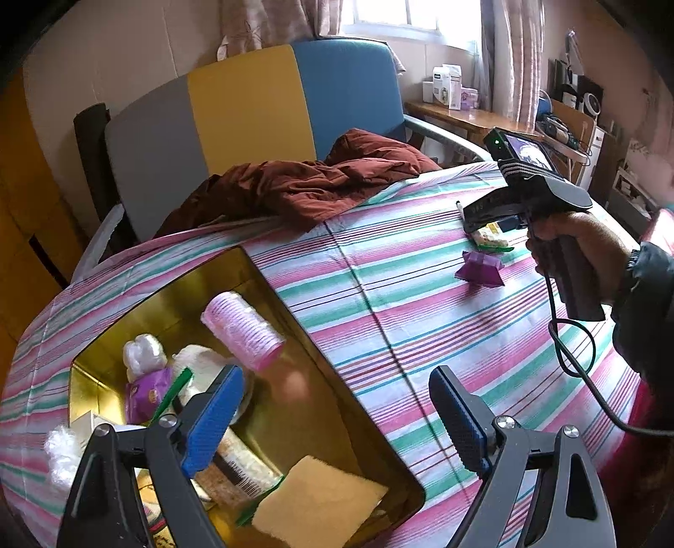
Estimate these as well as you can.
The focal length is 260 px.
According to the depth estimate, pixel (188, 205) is 52.8 cm from the camera.
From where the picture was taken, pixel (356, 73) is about 67.2 cm away.
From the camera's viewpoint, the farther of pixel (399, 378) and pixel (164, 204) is pixel (164, 204).
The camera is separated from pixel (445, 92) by 85.8 cm.
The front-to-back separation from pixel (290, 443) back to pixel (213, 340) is 6.8 cm.
